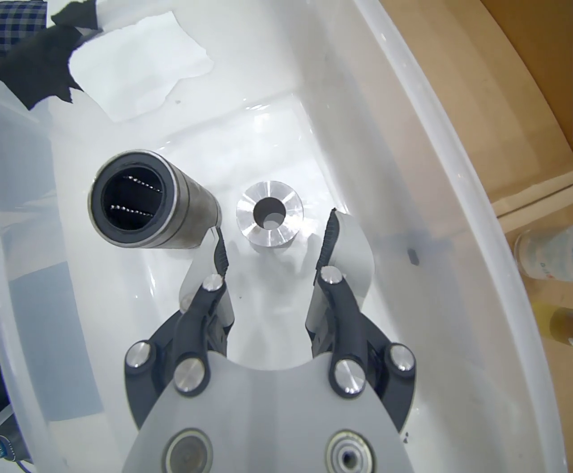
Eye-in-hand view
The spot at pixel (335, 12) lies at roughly 9.5 cm from the camera.
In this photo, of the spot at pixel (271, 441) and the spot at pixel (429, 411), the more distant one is the spot at pixel (429, 411).
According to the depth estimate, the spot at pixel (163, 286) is 16.7 cm from the camera.
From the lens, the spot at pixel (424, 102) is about 7.2 cm away.
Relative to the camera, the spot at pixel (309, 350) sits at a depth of 15.7 cm.
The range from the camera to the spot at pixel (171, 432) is 4.5 cm.
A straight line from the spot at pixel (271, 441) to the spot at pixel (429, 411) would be 17.1 cm long.
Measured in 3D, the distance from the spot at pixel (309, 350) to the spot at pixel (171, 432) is 13.0 cm.
